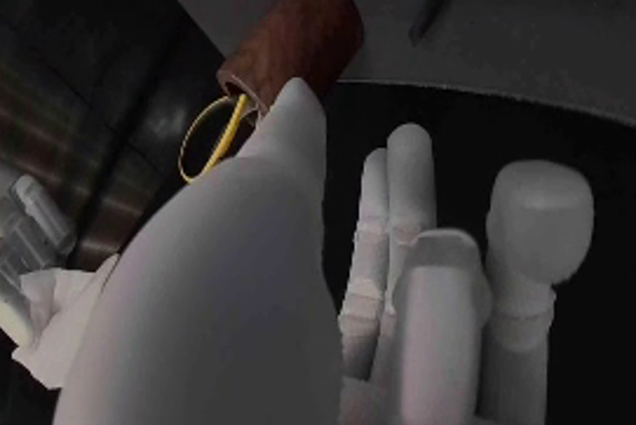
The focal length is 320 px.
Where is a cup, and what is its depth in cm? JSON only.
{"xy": [296, 38], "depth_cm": 25.9}
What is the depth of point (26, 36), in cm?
72.6
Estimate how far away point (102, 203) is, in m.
1.071
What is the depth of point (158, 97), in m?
1.017
